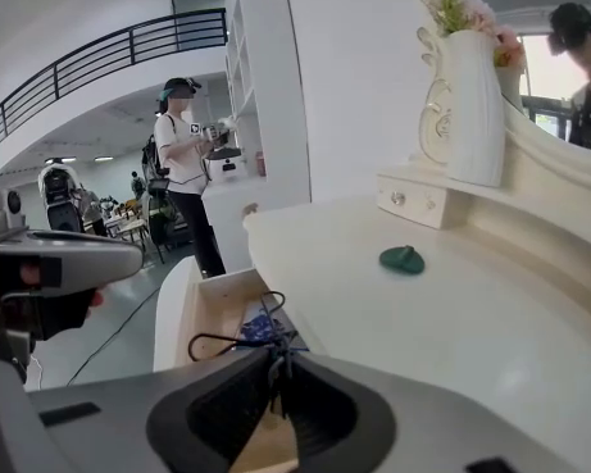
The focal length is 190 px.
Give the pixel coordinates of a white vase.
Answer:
[471, 99]

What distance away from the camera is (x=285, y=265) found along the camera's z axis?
0.25m

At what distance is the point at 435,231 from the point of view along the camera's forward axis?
12.18 inches

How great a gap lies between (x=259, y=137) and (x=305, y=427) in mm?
1688

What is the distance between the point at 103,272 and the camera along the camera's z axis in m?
0.10

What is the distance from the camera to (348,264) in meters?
0.24

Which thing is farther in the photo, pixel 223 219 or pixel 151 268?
pixel 151 268

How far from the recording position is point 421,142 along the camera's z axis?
400 millimetres

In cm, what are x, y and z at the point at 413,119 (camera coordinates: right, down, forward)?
(29.2, -29.2, 41.5)

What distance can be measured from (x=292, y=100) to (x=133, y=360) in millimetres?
1883

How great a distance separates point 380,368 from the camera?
0.377ft

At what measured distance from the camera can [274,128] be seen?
3.067ft

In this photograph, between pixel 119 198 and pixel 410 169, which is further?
pixel 119 198

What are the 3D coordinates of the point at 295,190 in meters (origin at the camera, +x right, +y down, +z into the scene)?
(0.001, -0.263, 1.092)

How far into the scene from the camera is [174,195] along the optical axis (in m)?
1.19

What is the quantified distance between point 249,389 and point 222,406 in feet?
0.07

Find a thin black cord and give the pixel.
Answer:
(217, 339)

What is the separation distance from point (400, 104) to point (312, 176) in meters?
0.66

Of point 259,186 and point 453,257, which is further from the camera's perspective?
point 259,186
